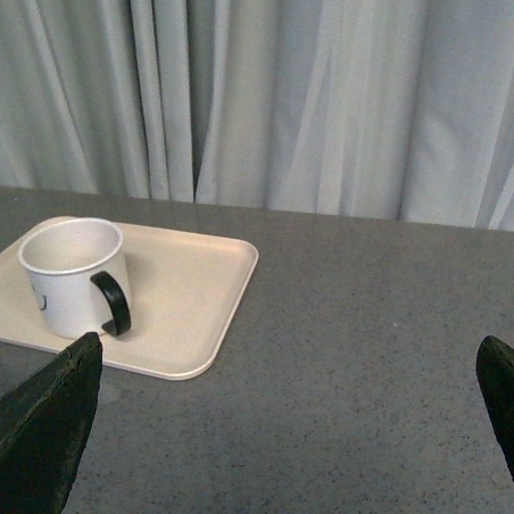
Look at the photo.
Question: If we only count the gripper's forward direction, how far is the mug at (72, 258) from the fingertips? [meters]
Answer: 0.322 m

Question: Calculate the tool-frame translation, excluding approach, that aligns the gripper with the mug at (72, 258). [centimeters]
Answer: 19.6 cm to the left; 17.5 cm down

